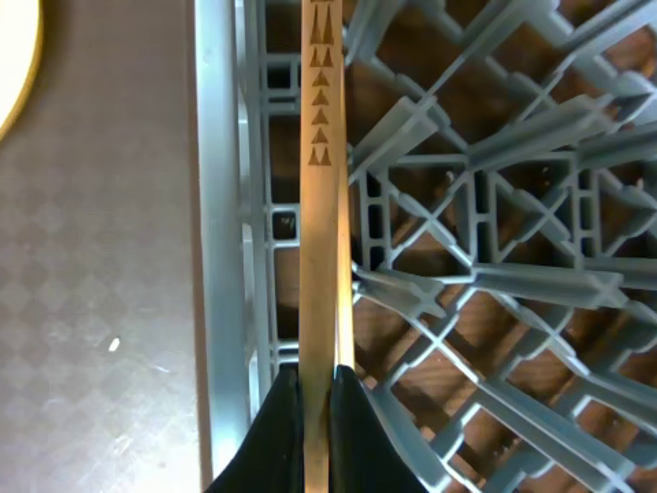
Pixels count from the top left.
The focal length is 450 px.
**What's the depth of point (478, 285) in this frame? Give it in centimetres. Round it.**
20 centimetres

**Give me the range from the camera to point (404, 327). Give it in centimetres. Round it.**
22 centimetres

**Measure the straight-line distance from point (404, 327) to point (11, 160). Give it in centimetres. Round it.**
20 centimetres

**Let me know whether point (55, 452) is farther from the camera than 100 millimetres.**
yes

